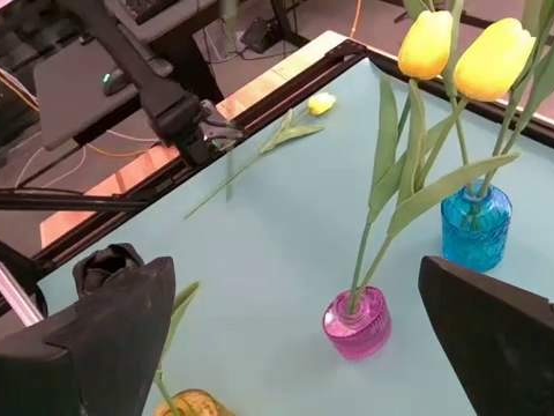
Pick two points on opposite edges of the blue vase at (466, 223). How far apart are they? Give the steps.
Physical size ≈ 6.2 cm
Edge pixels: (442, 218), (506, 231)
Size in pixels = √((506 - 442)² + (231 - 218)²) = 65 px
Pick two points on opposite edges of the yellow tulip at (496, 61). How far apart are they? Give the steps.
Physical size ≈ 3.3 cm
Edge pixels: (473, 43), (516, 78)
Size in pixels = √((516 - 473)² + (78 - 43)²) = 55 px
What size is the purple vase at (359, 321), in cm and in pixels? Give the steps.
Physical size ≈ 6.4 cm
Edge pixels: (329, 337), (387, 308)
Size in pixels = √((387 - 329)² + (337 - 308)²) = 65 px
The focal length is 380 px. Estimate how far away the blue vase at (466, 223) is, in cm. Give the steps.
Distance = focal length · physical size / size in pixels = 380 · 6.2 / 65 = 36.2 cm
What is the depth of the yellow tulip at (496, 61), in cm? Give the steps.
Distance = focal length · physical size / size in pixels = 380 · 3.3 / 55 = 22.8 cm
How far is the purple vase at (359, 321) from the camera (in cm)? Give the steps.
Distance = focal length · physical size / size in pixels = 380 · 6.4 / 65 = 37.4 cm
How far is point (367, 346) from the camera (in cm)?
38.1
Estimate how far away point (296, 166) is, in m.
0.607
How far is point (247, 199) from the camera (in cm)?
60.0
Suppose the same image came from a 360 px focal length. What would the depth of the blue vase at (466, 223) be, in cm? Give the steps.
Distance = focal length · physical size / size in pixels = 360 · 6.2 / 65 = 34.3 cm
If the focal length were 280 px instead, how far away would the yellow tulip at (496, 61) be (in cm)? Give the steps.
Distance = focal length · physical size / size in pixels = 280 · 3.3 / 55 = 16.8 cm
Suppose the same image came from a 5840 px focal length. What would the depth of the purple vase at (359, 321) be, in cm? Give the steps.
Distance = focal length · physical size / size in pixels = 5840 · 6.4 / 65 = 575.0 cm
